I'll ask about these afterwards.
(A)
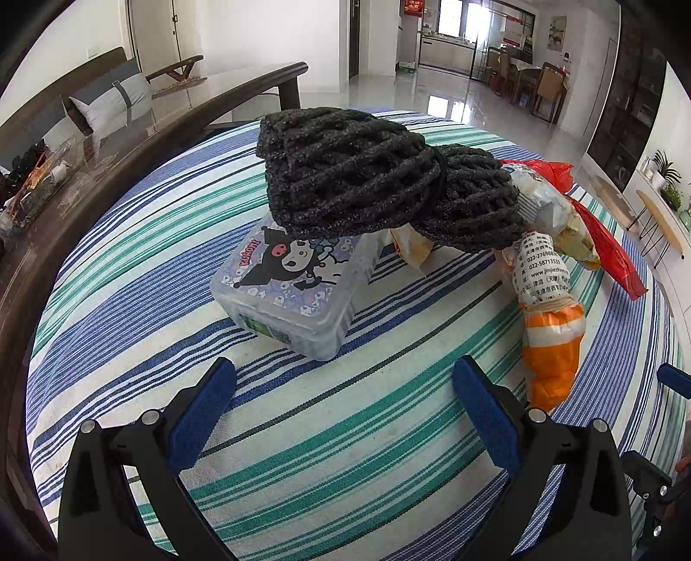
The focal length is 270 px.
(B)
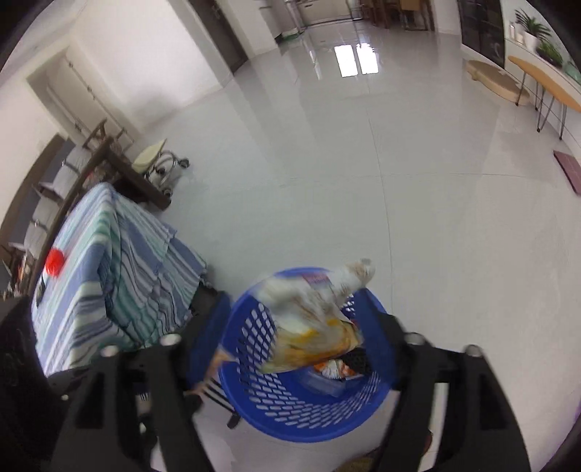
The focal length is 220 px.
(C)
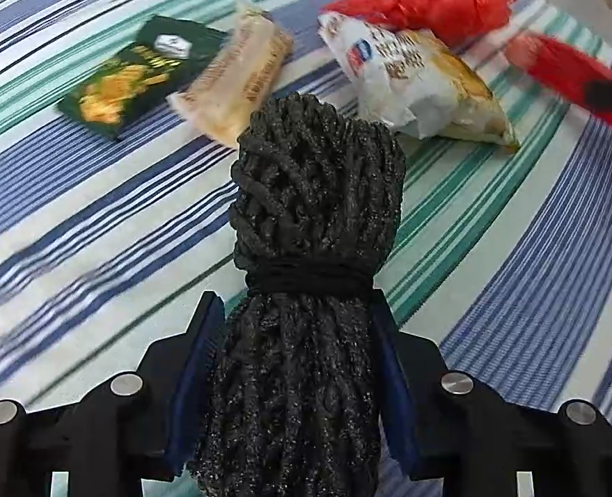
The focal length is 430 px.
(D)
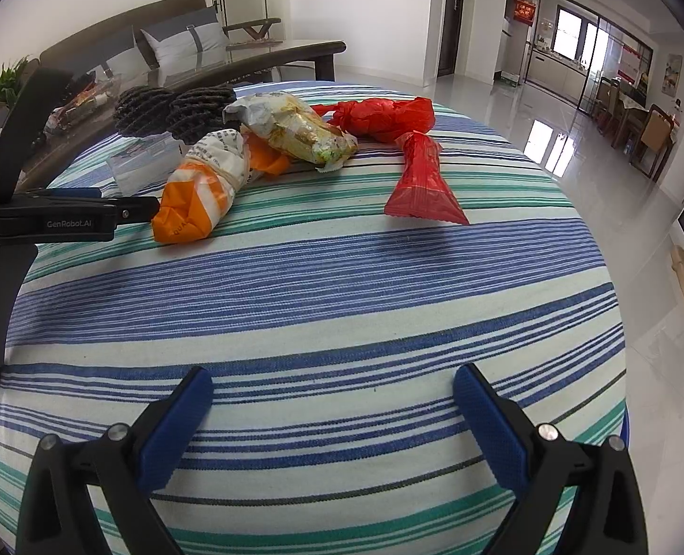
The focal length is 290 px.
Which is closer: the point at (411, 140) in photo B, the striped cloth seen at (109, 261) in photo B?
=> striped cloth seen at (109, 261) in photo B
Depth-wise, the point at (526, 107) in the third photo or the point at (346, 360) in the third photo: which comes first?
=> point at (346, 360) in the third photo
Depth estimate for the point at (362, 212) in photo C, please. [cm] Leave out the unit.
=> 11.5
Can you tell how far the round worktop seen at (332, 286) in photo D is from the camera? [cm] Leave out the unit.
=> 14.0
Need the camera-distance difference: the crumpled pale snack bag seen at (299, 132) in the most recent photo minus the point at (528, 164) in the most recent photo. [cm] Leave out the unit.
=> -8.7
